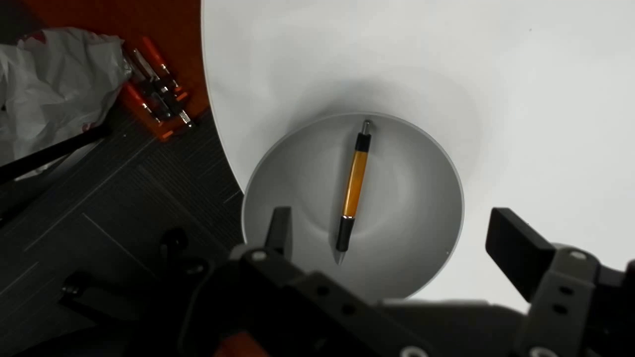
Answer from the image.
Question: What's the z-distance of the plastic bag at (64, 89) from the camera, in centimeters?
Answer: 77.5 centimeters.

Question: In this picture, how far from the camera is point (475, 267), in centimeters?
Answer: 38.3 centimeters.

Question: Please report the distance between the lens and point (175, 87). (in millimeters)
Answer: 978 millimeters.

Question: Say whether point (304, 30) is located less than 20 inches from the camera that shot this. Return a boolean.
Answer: True

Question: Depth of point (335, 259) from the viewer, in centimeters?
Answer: 33.9 centimeters.

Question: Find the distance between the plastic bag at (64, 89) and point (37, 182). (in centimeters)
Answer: 45.0 centimeters.

